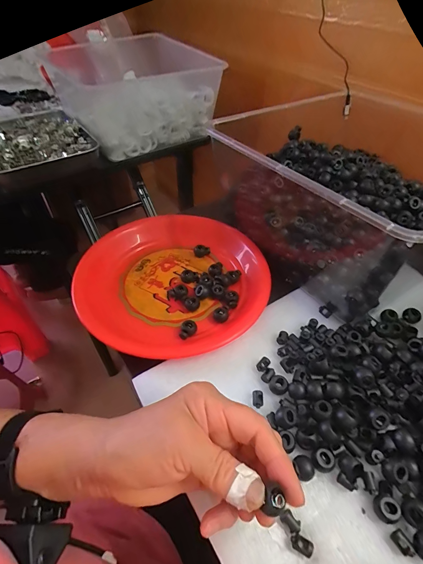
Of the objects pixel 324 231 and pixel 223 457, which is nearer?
pixel 223 457

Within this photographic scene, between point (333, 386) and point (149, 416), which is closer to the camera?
point (149, 416)

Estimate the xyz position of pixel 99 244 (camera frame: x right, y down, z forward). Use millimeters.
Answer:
(-146, -50, 400)

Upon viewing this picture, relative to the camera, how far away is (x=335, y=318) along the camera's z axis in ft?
1.14

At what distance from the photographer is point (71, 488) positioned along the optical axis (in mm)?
219

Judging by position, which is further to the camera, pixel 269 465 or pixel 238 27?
pixel 238 27

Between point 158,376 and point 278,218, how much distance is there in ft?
0.75

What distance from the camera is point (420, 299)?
0.37 m

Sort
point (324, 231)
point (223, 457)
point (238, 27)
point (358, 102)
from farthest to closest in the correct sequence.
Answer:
point (238, 27) → point (358, 102) → point (324, 231) → point (223, 457)

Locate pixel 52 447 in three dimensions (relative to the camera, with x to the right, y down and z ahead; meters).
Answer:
(-0.115, 0.120, 0.221)

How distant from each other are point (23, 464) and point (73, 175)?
507mm

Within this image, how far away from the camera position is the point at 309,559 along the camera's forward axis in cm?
21.2

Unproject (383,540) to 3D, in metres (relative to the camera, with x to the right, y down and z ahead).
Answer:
(0.122, 0.183, 0.216)

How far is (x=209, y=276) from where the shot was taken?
380 millimetres

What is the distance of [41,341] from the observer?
1066 mm

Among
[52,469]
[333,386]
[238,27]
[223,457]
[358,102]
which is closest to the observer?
[223,457]

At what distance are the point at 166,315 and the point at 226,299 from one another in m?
0.07

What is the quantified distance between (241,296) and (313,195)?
0.15 meters

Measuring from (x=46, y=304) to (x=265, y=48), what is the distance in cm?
116.7

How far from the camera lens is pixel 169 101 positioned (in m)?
0.61

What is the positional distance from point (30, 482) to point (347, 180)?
0.43 metres

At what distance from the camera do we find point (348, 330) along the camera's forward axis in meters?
0.32

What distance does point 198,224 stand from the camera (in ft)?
1.44
